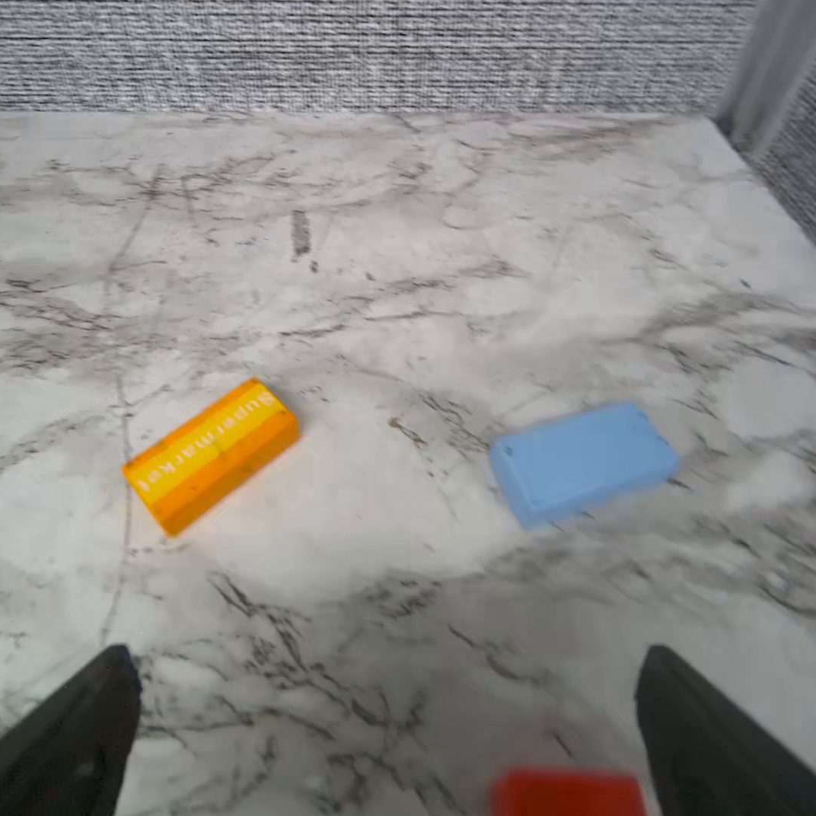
Would pulling the yellow-orange brick at column 211, row 454 toward the light blue brick at column 581, row 461 mean dragging it to the left in the image?

No.

In a camera coordinate system whose z axis points into the scene, would the light blue brick at column 581, row 461 sit at a higher z than the red block at column 568, row 813?

Yes.

